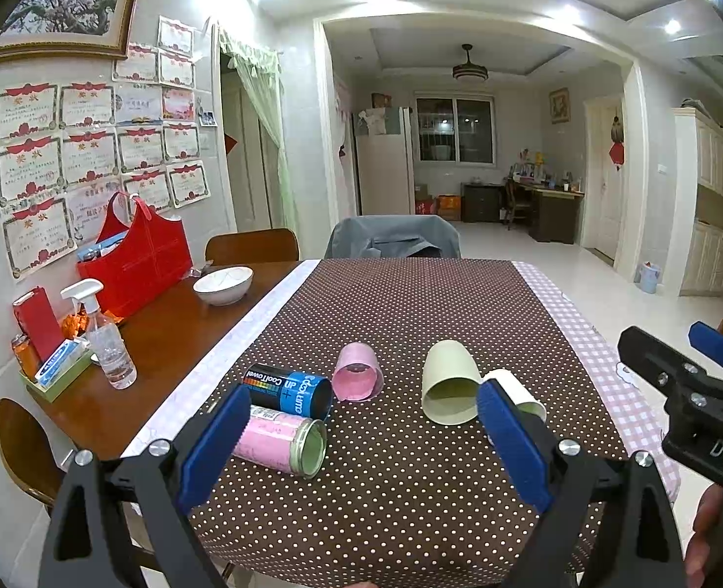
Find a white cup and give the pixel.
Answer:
(517, 393)

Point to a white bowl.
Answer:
(224, 285)

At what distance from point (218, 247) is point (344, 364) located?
1.054m

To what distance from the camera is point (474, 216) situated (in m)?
4.568

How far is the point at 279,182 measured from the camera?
2328 millimetres

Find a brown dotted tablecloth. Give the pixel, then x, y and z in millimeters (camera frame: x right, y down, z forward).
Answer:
[409, 489], at (51, 207, 270)

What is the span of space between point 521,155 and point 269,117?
4.225 meters

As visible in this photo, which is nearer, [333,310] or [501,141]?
[333,310]

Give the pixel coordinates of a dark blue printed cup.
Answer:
(289, 388)

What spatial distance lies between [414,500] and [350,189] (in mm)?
3461

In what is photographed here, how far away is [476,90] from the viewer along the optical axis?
3.979m

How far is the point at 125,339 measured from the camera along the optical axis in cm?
59.0

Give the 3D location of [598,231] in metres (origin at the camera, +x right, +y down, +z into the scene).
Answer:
(3.172, -0.867, 3.066)

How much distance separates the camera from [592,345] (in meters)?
0.443

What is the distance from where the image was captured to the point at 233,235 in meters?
1.207

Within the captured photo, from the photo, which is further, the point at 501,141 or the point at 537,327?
the point at 501,141

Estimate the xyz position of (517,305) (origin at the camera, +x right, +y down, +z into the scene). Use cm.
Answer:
(34.4, 2.4, 60.6)

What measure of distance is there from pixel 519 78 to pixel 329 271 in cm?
499.1

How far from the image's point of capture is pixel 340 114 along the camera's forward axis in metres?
2.758

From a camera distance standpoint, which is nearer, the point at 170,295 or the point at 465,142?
the point at 170,295

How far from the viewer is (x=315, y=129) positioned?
222.5 cm

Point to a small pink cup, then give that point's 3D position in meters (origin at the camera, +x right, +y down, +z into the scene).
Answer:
(358, 378), at (-0.005, 0.117, 0.406)

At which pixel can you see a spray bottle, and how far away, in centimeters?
[107, 342], 40.6 centimeters
